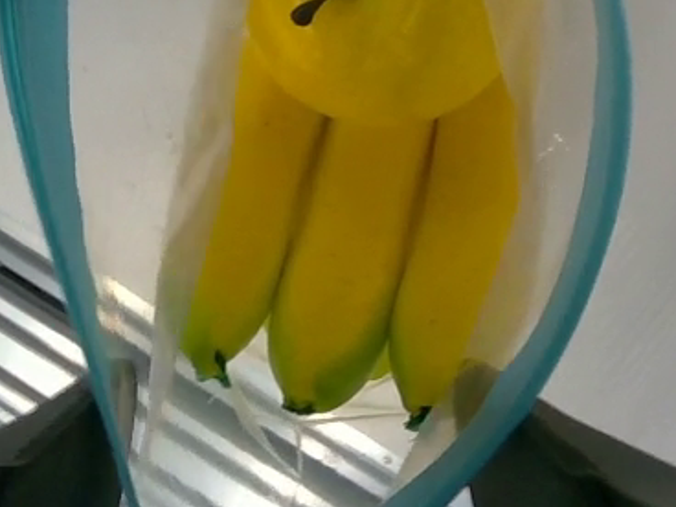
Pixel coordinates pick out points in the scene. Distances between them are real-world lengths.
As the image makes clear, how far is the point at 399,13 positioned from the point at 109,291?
27.1cm

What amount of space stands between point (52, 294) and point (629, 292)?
30.4cm

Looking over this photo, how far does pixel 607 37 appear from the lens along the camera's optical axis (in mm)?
328

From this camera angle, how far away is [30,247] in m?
0.394

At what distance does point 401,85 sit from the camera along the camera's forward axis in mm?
176

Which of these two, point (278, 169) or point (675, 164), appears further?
point (675, 164)

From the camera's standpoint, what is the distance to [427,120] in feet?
0.584

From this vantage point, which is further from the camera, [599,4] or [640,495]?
[599,4]

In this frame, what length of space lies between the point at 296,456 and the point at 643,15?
0.275 meters

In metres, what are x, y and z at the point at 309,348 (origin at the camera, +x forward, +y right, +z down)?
(0.184, -0.007, 0.024)

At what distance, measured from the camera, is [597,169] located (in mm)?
336

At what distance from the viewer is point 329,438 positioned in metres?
0.384

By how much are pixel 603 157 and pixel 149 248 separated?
23.1 cm

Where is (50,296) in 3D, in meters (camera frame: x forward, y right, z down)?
(0.399, -0.163, 0.025)

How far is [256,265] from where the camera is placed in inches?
7.26

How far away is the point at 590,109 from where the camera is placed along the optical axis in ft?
1.097

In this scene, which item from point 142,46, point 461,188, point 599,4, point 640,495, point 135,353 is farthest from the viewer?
point 135,353

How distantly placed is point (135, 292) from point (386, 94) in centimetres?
25.3

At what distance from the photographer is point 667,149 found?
0.336 meters

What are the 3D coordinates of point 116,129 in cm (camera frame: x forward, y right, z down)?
(37.5, -11.7, -6.5)

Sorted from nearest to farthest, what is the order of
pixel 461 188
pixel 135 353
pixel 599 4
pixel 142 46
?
1. pixel 461 188
2. pixel 599 4
3. pixel 142 46
4. pixel 135 353

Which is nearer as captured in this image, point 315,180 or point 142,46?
point 315,180

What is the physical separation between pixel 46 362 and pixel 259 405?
0.418 feet
